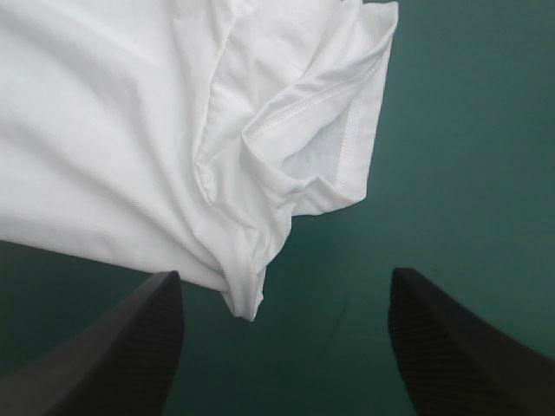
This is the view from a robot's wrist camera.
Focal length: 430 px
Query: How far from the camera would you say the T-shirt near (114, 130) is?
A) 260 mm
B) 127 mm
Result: A
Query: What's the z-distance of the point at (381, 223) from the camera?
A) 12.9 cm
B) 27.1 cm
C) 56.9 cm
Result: B
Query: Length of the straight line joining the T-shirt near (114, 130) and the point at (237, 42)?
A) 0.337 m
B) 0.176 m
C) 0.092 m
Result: C
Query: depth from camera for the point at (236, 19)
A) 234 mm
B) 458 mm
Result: A
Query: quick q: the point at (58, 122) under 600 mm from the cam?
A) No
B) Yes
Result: B
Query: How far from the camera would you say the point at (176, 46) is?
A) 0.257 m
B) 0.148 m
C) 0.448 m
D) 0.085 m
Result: A
